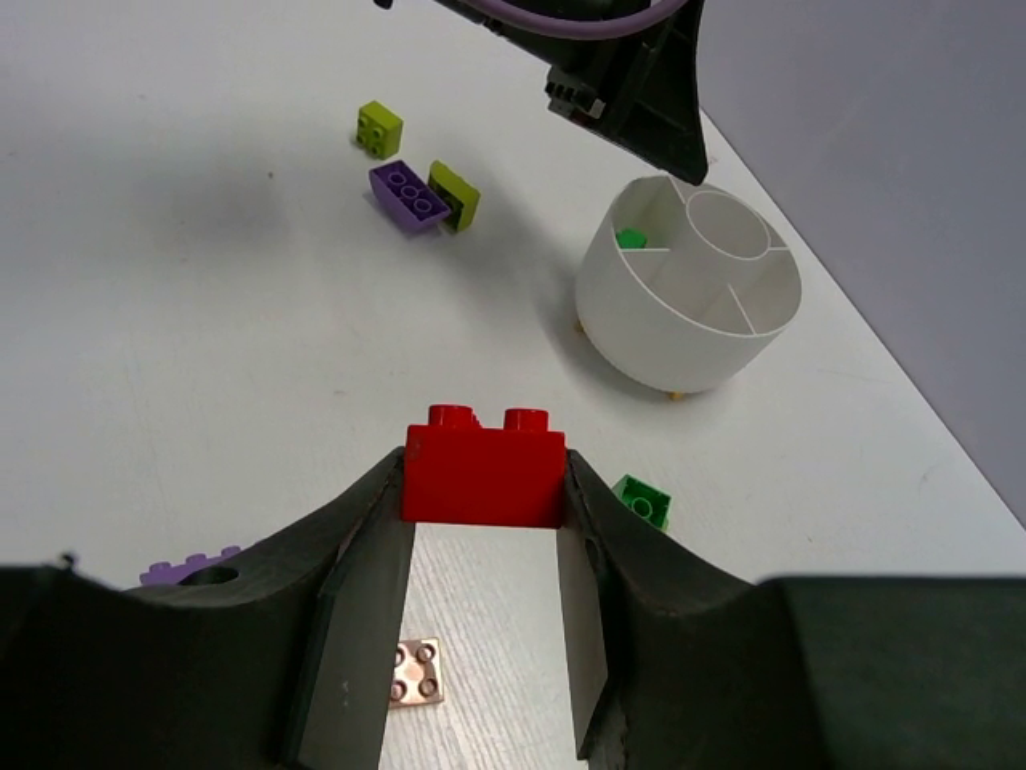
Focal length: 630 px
(1) need width of the red lego @ (468, 474)
[millimetres] Answer in JSON.
Solution: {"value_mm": 19}
(2) So how far is the green brick @ (460, 196) from the red lego @ (468, 474) in millimetres? Answer in JSON.
Solution: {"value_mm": 398}
(3) How long is the red lego @ (468, 474) in millimetres? Answer in JSON.
Solution: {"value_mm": 32}
(4) Before I pick it up, is the green lego @ (379, 127) wider than 23 mm? Answer in JSON.
Solution: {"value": true}
